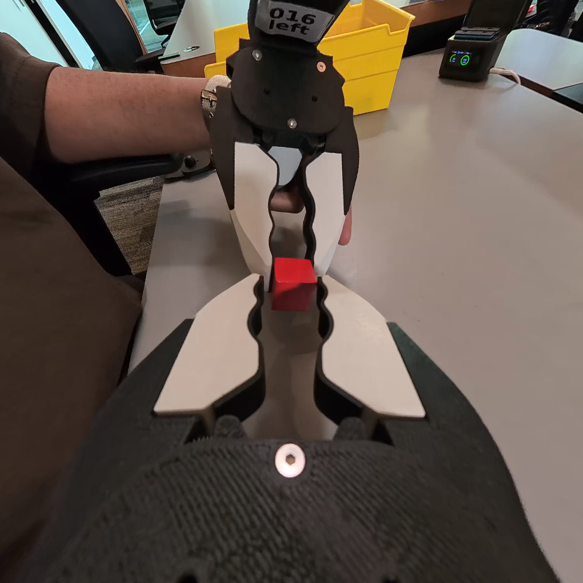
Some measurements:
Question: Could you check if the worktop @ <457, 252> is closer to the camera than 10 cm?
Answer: no

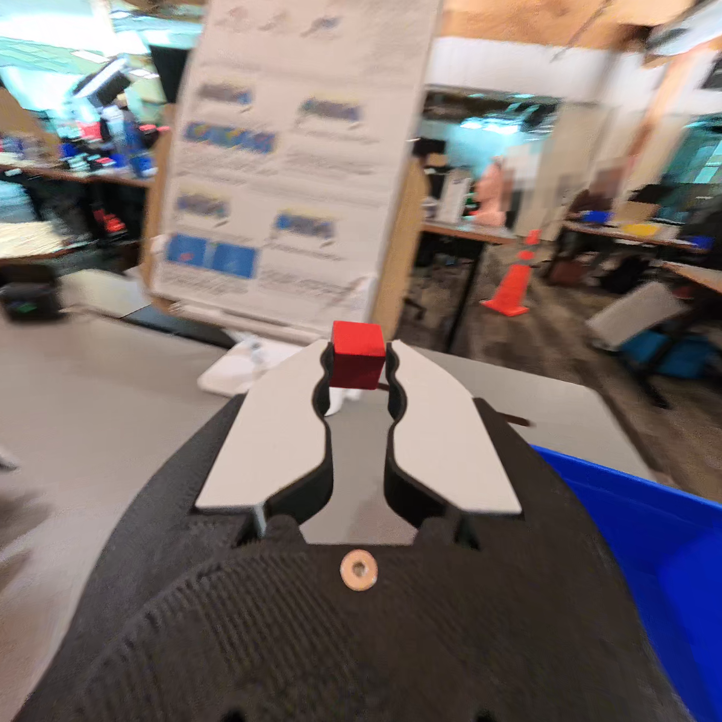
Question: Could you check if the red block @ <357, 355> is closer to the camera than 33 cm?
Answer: yes

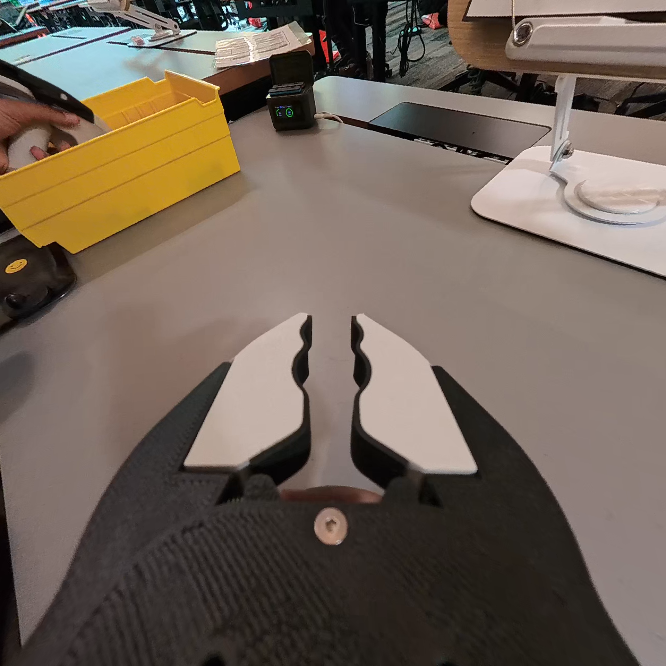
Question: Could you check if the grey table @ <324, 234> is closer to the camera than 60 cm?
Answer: yes

